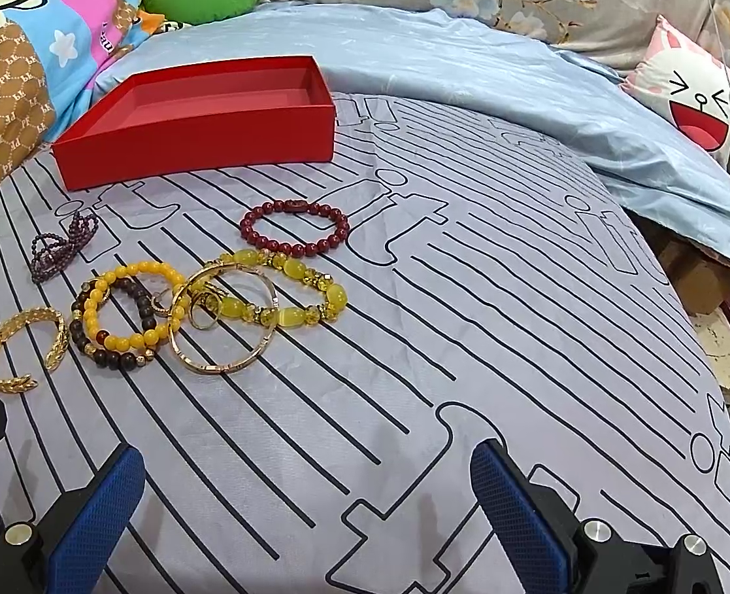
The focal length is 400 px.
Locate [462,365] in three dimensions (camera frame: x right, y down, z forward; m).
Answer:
(0.048, 0.032, 0.192)

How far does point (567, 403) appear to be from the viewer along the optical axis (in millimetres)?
181

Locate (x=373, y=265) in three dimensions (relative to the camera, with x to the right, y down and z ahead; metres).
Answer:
(0.005, -0.019, 0.237)

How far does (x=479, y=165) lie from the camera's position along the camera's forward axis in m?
0.355

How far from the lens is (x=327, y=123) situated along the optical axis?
0.292 metres

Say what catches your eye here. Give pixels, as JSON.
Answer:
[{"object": "laughing-rabbit cushion", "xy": [698, 99]}]

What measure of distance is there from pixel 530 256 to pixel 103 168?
33.9 centimetres

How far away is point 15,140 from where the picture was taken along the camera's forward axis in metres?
0.322

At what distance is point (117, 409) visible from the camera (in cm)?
15.3

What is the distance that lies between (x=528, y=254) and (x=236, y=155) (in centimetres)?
23.0

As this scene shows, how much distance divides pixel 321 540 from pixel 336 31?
0.840 meters

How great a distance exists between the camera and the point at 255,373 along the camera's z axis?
17.7 cm

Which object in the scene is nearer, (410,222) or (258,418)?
(258,418)

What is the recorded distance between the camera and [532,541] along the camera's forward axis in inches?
2.85

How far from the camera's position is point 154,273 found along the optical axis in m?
0.209

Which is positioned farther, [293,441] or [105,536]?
[293,441]

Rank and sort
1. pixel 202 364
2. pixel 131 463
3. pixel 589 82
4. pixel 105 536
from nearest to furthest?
1. pixel 105 536
2. pixel 131 463
3. pixel 202 364
4. pixel 589 82

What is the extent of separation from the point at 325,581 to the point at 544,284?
210 mm
